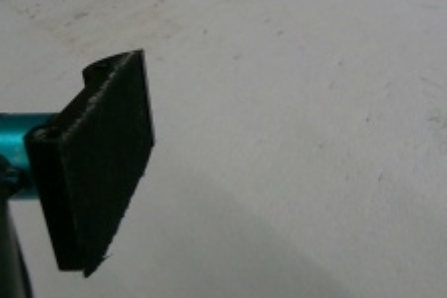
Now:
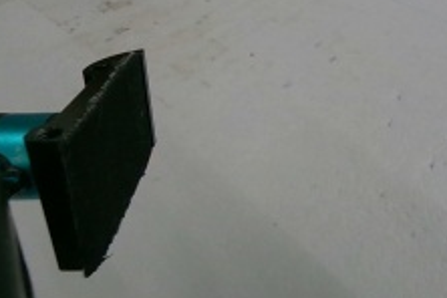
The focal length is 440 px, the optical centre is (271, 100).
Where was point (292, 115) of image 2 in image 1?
[241, 83]
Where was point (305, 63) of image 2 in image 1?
[254, 37]
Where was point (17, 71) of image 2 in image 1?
out of view
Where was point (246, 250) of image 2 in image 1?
[196, 199]
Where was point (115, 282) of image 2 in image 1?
hidden
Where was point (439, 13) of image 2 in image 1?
out of view
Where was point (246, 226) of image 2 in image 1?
[196, 179]
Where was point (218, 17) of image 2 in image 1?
[174, 0]
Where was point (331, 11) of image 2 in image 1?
out of view
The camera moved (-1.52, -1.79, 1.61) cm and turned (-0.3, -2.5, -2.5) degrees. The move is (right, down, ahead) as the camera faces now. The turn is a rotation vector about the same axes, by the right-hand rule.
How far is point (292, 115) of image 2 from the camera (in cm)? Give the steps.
Same point in image 1: (241, 83)
Lens distortion: small
Without the rotation = (241, 83) rotated by (0.3, 2.5, 2.5) degrees = (261, 80)
Shift in y = 80 − 115 = -35 px
Pixels from centre = 80 − 100 = -20 px
Depth = (focal length × move down − pixels from centre × move ahead) ÷ shift = (440 × (-1.79) − (-20) × 1.61) ÷ (-35) = (-787.6 − (-32.2)) ÷ (-35) = -755.4 ÷ (-35) = 21.6 cm
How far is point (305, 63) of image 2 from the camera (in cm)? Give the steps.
Same point in image 1: (254, 37)
Lens distortion: small
Without the rotation = (254, 37) rotated by (0.3, 2.5, 2.5) degrees = (276, 34)
Shift in x = 276 − 305 = -29 px
Pixels from centre = 276 − 271 = 5 px
Depth = (focal length × move right − pixels from centre × move ahead) ÷ shift = (440 × (-1.52) − 5 × 1.61) ÷ (-29) = (-668.8 − 8.05) ÷ (-29) = -676.85 ÷ (-29) = 23.3 cm
